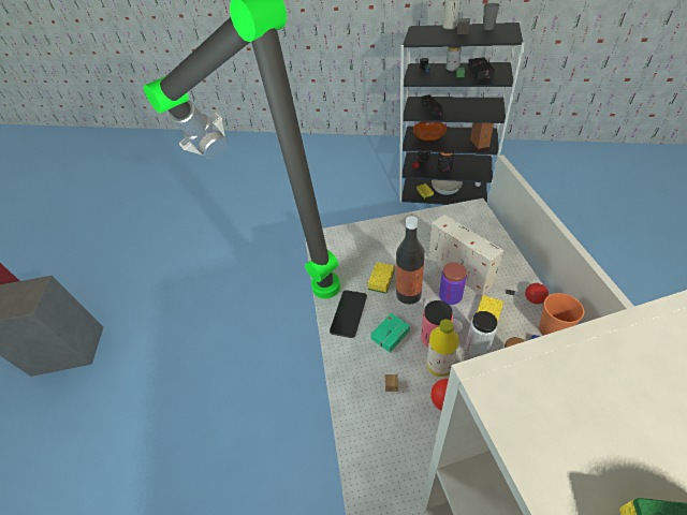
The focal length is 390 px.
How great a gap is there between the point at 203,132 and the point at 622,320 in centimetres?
105.3

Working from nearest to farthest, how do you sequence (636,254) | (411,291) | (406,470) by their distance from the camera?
(406,470) < (411,291) < (636,254)

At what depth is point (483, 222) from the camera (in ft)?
4.462

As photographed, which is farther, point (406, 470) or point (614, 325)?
point (406, 470)

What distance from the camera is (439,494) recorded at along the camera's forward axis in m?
0.710

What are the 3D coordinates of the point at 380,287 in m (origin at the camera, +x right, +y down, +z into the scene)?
(0.112, 0.090, 1.173)

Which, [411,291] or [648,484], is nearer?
[648,484]

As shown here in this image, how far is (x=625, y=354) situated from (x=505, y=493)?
0.301 metres

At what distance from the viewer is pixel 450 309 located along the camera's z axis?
0.970 meters

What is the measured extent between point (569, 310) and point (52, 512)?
6.271 ft

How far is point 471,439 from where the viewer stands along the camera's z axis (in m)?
0.515

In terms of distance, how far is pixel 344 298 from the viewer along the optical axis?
46.50 inches

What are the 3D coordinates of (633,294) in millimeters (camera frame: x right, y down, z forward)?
(1378, 176, 1836)

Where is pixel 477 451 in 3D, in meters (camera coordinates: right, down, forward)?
(0.196, 0.284, 0.567)

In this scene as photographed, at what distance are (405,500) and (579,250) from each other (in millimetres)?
746

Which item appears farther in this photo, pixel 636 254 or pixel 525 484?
pixel 636 254

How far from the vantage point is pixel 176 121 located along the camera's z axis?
1.005 m

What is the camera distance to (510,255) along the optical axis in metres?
1.243

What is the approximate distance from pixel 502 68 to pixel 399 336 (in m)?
1.618

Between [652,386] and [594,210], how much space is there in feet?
7.454

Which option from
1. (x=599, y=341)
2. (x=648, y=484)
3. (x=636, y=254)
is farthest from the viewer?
(x=636, y=254)

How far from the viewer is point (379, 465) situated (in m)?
0.864

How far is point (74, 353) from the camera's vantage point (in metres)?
1.781
